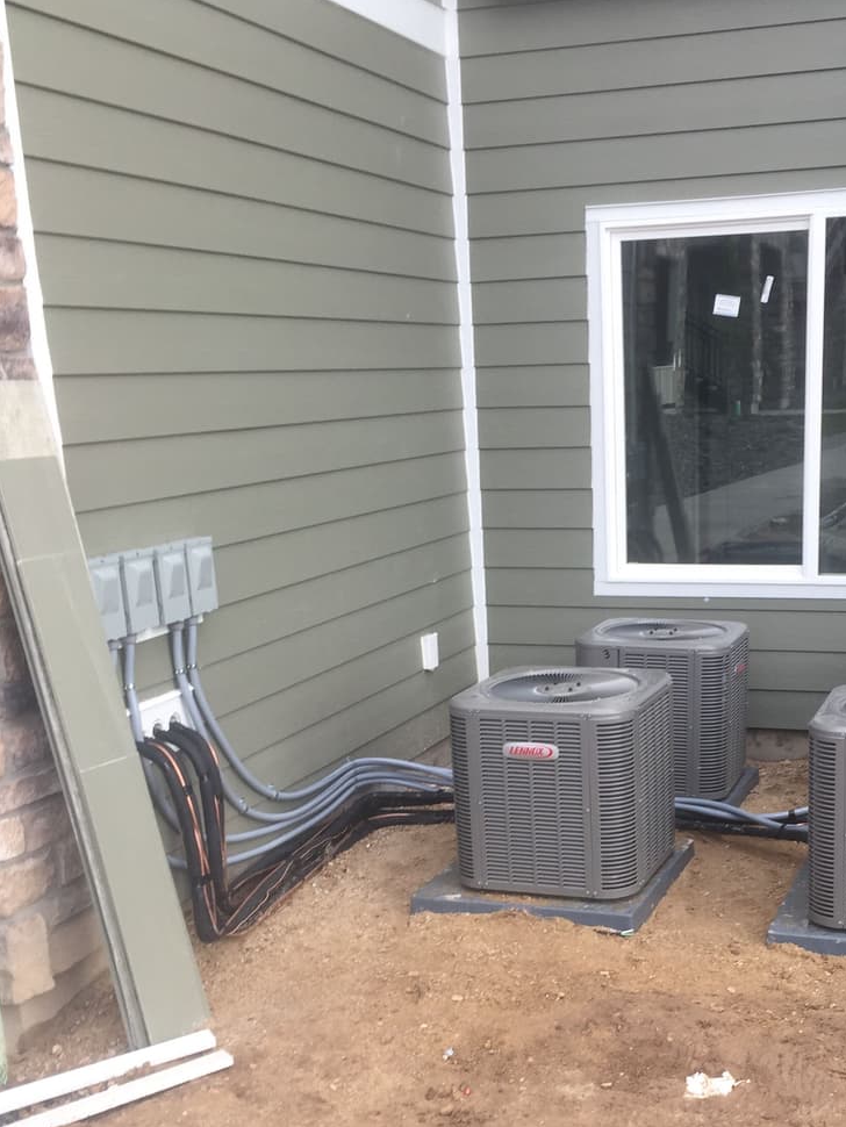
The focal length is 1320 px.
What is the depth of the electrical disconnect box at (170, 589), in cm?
373.8
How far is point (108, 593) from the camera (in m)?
3.48
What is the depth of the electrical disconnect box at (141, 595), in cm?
359.0
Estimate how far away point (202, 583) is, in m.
3.89
